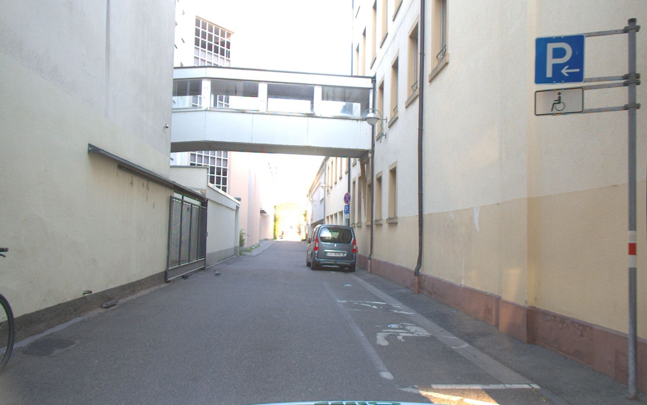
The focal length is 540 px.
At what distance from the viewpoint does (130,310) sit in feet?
29.5

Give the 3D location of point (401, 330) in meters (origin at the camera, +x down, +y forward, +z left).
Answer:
(1.85, 8.05, -1.08)

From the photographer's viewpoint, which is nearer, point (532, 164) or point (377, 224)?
point (532, 164)

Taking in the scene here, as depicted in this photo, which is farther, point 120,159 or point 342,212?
point 342,212

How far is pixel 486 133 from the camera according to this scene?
882cm

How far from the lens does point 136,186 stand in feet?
33.7

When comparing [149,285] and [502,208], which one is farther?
[149,285]

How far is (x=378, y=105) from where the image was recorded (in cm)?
2024

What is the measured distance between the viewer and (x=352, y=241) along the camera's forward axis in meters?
21.6

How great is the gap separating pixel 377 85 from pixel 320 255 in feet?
21.9

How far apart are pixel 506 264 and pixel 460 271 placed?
244 cm

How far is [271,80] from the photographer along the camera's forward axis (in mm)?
20565

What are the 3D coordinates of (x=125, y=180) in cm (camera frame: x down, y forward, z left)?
(-31, 959, 359)

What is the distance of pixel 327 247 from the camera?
2150 cm

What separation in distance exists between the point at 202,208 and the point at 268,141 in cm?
348

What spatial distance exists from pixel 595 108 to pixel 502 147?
11.5 feet

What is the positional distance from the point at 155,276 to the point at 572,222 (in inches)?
348

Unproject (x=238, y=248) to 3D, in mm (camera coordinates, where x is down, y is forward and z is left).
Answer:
(2736, 31622, 5244)

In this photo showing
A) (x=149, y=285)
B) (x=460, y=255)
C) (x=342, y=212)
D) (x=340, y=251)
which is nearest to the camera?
(x=460, y=255)

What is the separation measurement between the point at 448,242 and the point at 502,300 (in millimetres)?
2992

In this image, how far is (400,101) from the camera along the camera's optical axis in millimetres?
16134

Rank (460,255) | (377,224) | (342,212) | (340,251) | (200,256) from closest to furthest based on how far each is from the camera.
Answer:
(460,255), (200,256), (377,224), (340,251), (342,212)

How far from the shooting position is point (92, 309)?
8043 mm
